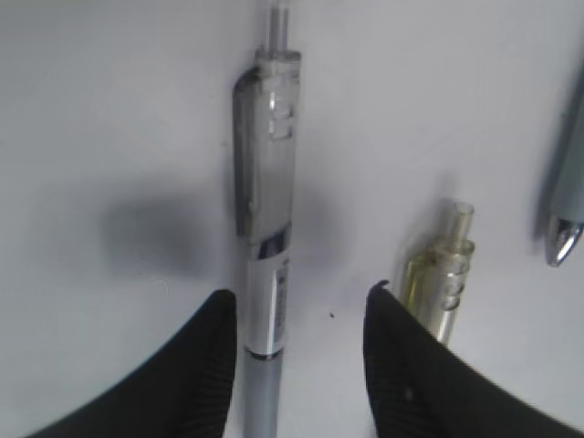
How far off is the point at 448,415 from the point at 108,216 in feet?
0.30

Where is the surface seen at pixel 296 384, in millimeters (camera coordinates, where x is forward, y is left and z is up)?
(147, -1, -59)

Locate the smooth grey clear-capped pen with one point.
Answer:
(264,237)

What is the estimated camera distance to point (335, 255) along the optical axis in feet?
0.42

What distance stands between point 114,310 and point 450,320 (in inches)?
3.81

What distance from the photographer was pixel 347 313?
0.451 ft

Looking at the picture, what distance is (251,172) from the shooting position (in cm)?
10.7

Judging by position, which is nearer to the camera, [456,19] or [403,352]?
[403,352]

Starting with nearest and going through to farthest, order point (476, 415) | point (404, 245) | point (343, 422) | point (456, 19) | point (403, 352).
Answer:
point (476, 415) < point (403, 352) < point (456, 19) < point (404, 245) < point (343, 422)

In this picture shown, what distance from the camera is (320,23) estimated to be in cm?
10.3

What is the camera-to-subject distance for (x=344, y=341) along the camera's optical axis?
0.465ft

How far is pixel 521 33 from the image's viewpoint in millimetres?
109

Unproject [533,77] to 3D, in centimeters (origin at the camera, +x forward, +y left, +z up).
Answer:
(11.4, -6.0, 3.2)

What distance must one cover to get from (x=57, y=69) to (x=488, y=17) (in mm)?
100

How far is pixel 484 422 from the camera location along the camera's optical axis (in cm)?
6.4

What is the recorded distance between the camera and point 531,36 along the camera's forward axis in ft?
0.36

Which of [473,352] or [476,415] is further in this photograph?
[473,352]

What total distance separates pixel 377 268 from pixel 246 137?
0.06m
